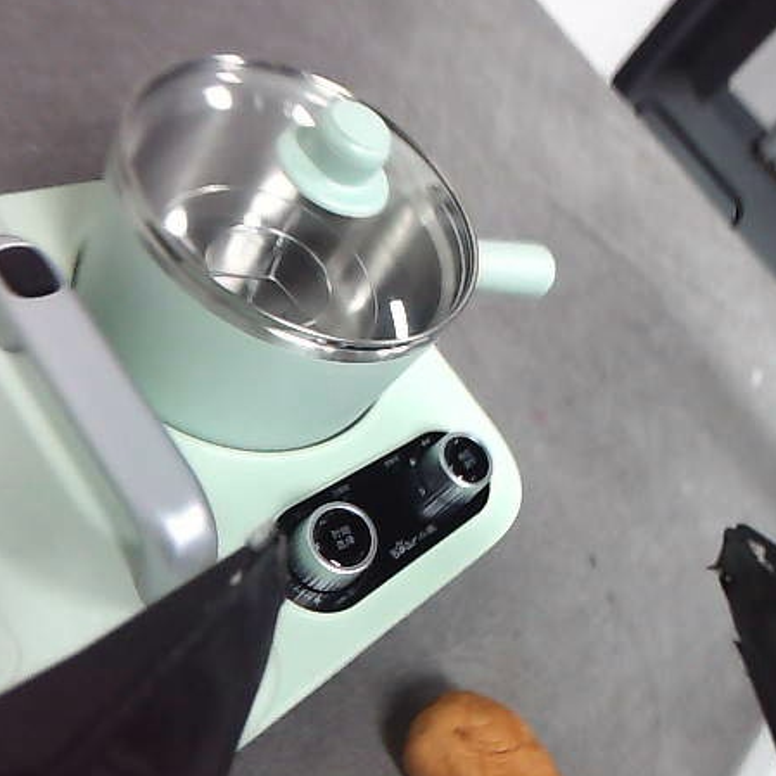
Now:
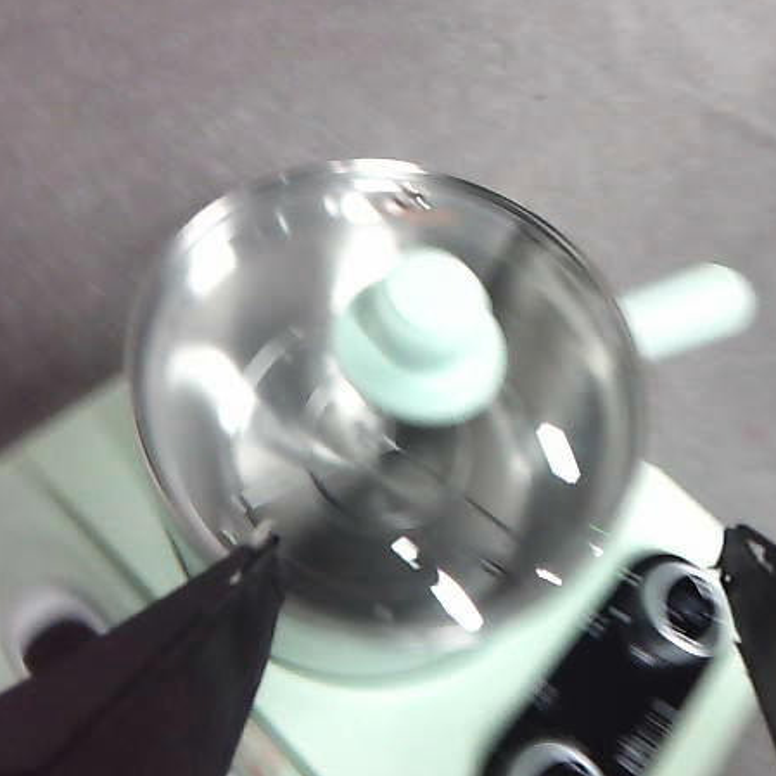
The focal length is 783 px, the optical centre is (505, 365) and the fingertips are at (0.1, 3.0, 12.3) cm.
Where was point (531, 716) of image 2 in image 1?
[325, 497]
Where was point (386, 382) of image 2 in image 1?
[311, 177]
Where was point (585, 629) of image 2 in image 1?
[378, 459]
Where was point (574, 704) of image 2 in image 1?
[359, 500]
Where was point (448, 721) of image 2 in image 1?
[262, 482]
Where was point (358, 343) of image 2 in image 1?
[297, 154]
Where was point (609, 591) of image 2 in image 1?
[403, 442]
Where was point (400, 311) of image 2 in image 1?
[339, 125]
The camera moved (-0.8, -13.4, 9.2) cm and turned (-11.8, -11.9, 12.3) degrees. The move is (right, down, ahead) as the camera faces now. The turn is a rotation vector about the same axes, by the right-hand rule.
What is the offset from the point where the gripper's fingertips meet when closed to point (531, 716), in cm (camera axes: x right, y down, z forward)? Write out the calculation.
Same point in image 1: (325, 497)
Lens distortion: small
With the camera's turn undone = (325, 497) rotated by (11.8, 11.9, -12.3) degrees = (505, 351)
Shift in y = 351 − 716 = -365 px
Pixels from centre = 351 − 365 = -14 px
Depth = (focal length × move down − pixels from centre × move ahead) / shift = (783 × (-13.4) − (-14) × 9.2) / (-365) = (-10492.2 − (-128.8)) / (-365) = -10363.4 / (-365) = 28.4 cm
Right of the camera = (x − centre x) × depth / focal length = (531 − 505) × 28.4 / 783 = 0.9 cm
Down from the camera = (y − centre y) × depth / focal length = (716 − 365) × 28.4 / 783 = 12.7 cm
Offset = (right, down, depth) − fingertips = (0.9, 12.7, 28.4) − (0.1, 3.0, 12.3) = (0.8, 9.7, 16.1) cm
Would the fingertips close on that exact spot? no
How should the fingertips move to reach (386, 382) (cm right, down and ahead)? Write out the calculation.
Same point in image 1: (311, 177)
Lens distortion: small
With the camera's turn undone = (311, 177) rotated by (11.8, 11.9, -12.3) degrees = (415, 37)
Shift in y = 37 − 382 = -345 px
Pixels from centre = 37 − 365 = -328 px
Depth = (focal length × move down − pixels from centre × move ahead) / shift = (783 × (-13.4) − (-328) × 9.2) / (-345) = (-10492.2 − (-3017.6)) / (-345) = -7474.6 / (-345) = 21.7 cm
Right of the camera = (x − centre x) × depth / focal length = (386 − 505) × 21.7 / 783 = -3.3 cm
Down from the camera = (y − centre y) × depth / focal length = (382 − 365) × 21.7 / 783 = 0.5 cm
Offset = (right, down, depth) − fingertips = (-3.3, 0.5, 21.7) − (0.1, 3.0, 12.3) = (-3.4, -2.5, 9.4) cm
Would the fingertips close on that exact spot? no
